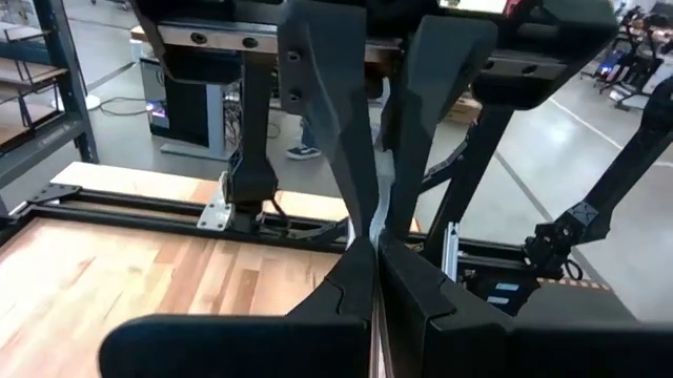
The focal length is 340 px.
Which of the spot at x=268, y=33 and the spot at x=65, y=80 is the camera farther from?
The spot at x=65, y=80
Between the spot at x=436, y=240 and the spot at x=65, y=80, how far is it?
Around 1698mm
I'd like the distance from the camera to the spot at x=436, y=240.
Around 629mm
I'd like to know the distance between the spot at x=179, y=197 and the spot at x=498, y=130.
Around 607mm
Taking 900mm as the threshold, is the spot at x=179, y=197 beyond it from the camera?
No
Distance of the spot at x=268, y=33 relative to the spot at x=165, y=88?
Around 2363mm
